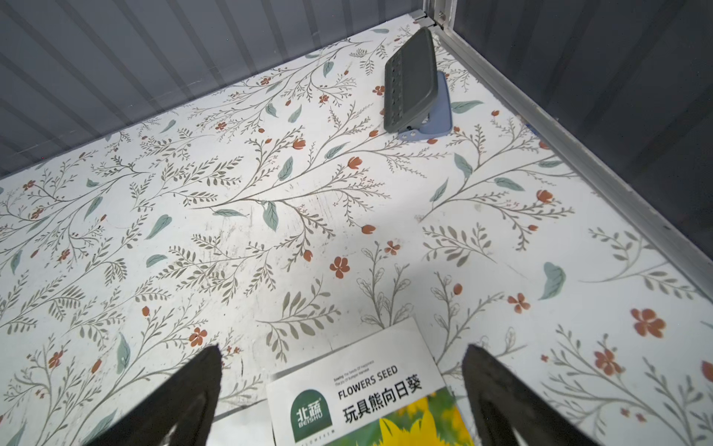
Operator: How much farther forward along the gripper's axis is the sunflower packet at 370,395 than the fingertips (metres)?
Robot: 0.035 metres
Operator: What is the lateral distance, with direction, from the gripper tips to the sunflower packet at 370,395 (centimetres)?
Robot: right by 1.5 centimetres
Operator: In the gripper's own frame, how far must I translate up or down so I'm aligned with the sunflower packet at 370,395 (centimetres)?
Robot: down by 8.0 centimetres
